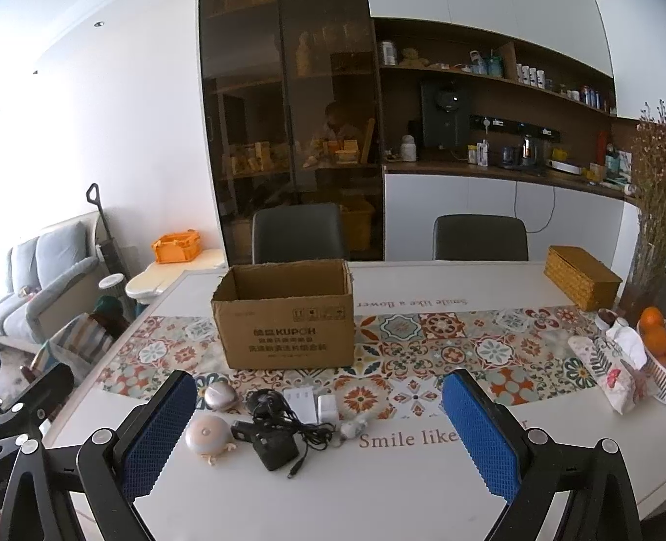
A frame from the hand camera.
Query: Relative to the camera, is the black adapter at (x=275, y=449) farther off than the table at (x=364, y=513)? (Y/N)
Result: Y
Query: For this image, determine the depth of the surface at (x=146, y=55). In cm, please. Round it. Reply in plain English.
Result: Roughly 137cm.
Query: The pink round gadget at (x=206, y=435) closer than 16cm to the lens? (Y/N)
Result: N
Query: distance from camera to the surface at (x=419, y=205) (cm)? Round it. Reply in plain English.
Result: Close to 129cm.
Query: Answer this for the image: the surface at (x=397, y=141) closer to the camera than the surface at (x=506, y=455)? (Y/N)
Result: N
Query: Of the surface at (x=78, y=245) and the surface at (x=538, y=396), which has the smaller depth? Reply in plain English.
Result: The surface at (x=538, y=396) is closer to the camera.
Query: How far does the camera sit from the surface at (x=272, y=245) (cm)? Round it. Reply in plain English.
Result: 123cm.
